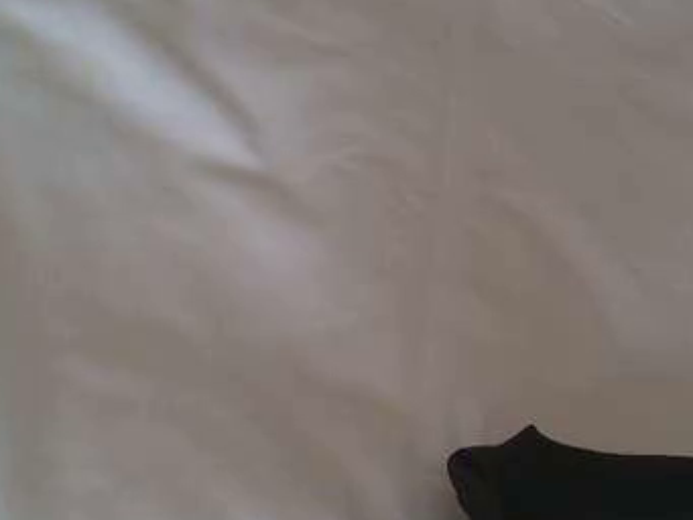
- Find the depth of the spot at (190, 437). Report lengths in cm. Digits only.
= 21.8
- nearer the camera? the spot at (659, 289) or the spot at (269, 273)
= spot at (269, 273)
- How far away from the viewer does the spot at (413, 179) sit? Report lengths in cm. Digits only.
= 33.6
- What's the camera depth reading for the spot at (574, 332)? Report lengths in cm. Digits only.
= 30.0
